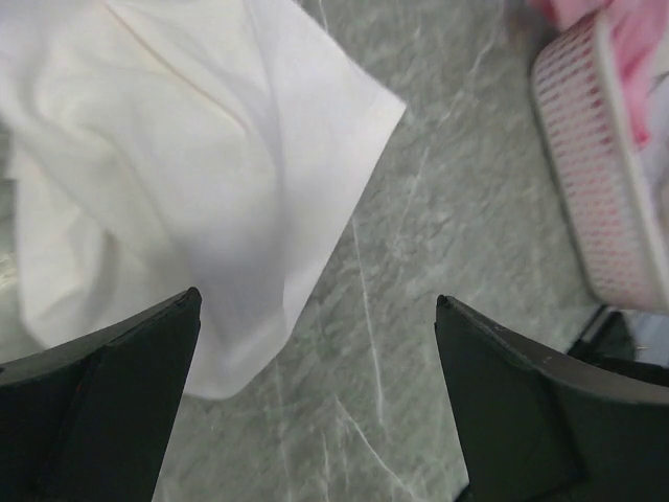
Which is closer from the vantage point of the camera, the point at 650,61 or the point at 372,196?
the point at 372,196

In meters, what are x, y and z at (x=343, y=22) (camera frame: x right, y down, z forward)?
(0.008, -0.175, 0.308)

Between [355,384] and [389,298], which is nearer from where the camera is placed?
[355,384]

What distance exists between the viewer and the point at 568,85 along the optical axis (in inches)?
15.14

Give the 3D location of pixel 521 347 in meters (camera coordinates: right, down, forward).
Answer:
(0.043, 0.022, 0.094)

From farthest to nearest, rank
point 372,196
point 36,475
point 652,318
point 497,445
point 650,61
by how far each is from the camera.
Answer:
point 652,318
point 650,61
point 372,196
point 497,445
point 36,475

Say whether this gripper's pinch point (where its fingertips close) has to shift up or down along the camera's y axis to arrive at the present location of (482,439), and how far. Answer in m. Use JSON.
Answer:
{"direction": "down", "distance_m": 0.029}

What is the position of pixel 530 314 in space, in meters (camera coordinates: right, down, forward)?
(0.198, 0.061, 0.407)

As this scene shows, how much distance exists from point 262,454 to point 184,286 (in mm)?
116

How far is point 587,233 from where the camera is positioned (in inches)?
17.05

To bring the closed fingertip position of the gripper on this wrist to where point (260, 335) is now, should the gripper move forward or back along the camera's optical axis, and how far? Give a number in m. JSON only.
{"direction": "forward", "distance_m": 0.110}

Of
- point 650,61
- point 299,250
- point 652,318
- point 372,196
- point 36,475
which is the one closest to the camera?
point 36,475

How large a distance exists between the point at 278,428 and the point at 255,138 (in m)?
0.187

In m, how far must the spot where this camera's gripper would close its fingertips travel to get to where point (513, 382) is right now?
0.078

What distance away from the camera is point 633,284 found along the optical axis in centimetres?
41.1

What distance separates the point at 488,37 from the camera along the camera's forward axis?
1.310ft

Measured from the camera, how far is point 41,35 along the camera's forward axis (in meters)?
0.207

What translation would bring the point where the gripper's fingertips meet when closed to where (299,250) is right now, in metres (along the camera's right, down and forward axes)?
(-0.017, -0.020, 0.128)

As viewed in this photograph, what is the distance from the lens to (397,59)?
1.097 feet

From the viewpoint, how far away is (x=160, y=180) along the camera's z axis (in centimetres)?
23.3

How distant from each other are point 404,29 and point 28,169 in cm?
29.2

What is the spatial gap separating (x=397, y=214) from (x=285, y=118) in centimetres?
11.3

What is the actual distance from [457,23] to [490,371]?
1.236ft

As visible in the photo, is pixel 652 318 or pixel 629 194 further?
pixel 652 318

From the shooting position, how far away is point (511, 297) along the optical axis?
1.288 ft

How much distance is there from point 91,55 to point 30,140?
0.186ft

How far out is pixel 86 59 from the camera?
217 millimetres
